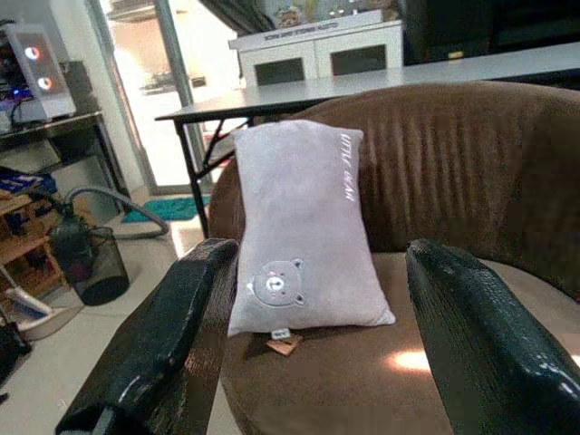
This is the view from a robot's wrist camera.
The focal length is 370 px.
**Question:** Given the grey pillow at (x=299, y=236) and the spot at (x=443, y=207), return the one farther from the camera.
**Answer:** spot at (x=443, y=207)

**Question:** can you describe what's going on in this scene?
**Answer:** a soft cushion is propped upright on a brown rounded seat, with a dark gripper reaching in from the front. behind it there's a long table and a white cabinet, and off to the left are a glass door, a computer case with glowing fans and some clutter on the floor.

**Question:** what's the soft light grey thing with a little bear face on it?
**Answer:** it's a pillow.

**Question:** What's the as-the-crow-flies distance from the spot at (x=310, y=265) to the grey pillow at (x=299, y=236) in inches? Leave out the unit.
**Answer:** 2.1

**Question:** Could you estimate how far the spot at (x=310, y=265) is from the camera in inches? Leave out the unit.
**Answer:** 23.0

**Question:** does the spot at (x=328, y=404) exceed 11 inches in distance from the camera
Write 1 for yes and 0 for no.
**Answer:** 1

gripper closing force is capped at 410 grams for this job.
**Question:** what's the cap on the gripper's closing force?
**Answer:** 410 grams

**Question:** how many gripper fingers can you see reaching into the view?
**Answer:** there are two gripper fingers in view.

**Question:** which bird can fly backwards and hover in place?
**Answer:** a hummingbird can do both.

